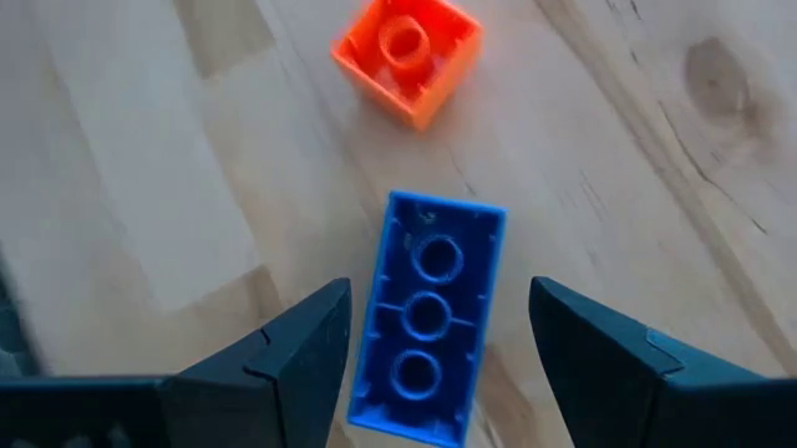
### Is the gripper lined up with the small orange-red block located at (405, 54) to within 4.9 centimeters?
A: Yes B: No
B: No

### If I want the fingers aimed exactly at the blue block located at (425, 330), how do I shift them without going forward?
Left 0.6 centimeters, down 0.9 centimeters.

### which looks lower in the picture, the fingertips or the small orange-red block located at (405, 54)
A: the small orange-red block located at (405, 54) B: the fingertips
B: the fingertips

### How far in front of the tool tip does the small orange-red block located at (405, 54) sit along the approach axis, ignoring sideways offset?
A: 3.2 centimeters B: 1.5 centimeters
A: 3.2 centimeters

